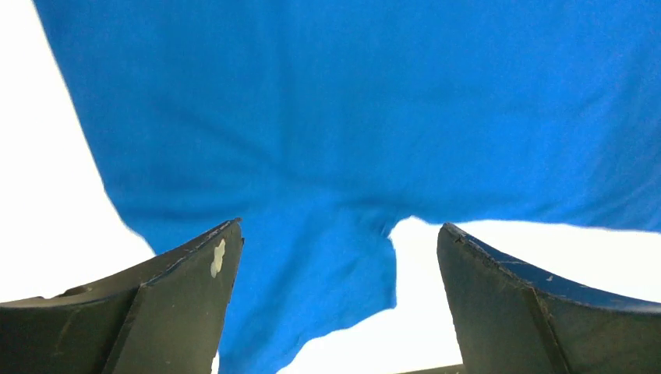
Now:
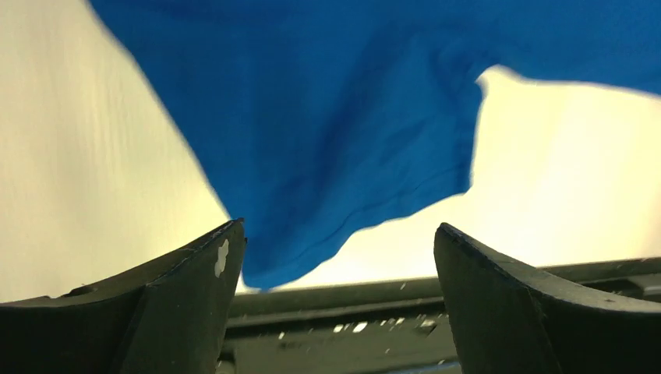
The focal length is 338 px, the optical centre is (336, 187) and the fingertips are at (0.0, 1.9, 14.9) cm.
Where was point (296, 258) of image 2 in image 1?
[259, 368]
